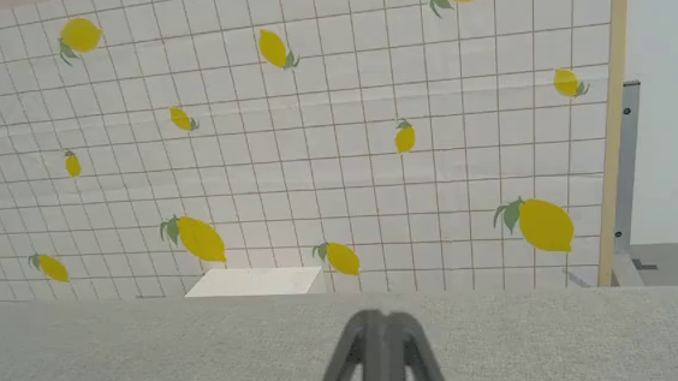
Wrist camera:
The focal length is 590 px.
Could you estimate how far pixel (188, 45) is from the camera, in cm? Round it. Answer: roughly 95 cm
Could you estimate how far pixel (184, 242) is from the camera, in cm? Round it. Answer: roughly 108 cm
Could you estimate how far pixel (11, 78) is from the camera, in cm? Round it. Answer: roughly 105 cm
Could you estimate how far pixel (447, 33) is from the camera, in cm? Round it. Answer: roughly 85 cm
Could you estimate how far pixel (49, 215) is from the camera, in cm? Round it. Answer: roughly 114 cm
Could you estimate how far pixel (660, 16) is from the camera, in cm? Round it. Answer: roughly 93 cm
